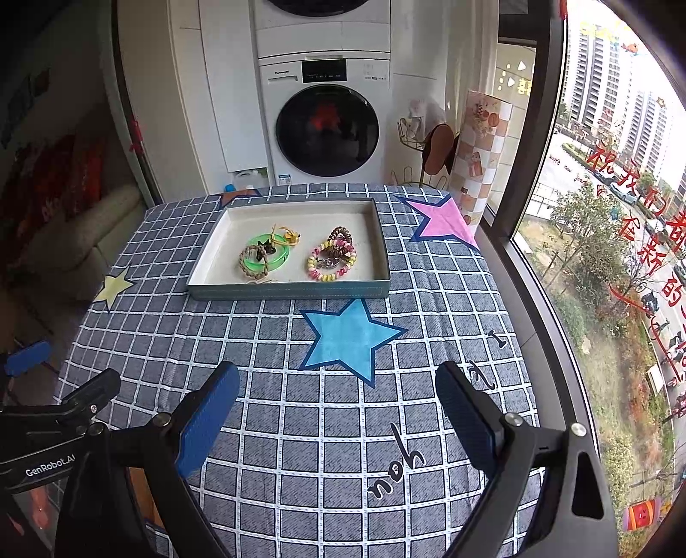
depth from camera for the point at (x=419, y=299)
Around 0.358 metres

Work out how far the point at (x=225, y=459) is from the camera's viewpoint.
Around 0.229 metres

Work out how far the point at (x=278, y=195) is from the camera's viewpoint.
Around 0.554 metres

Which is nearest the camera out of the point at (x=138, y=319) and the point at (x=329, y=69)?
The point at (x=138, y=319)

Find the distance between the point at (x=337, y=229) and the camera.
Around 0.416 metres

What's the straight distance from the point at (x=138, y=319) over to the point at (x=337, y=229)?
Around 0.369 metres

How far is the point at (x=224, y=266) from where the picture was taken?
Around 0.414 metres

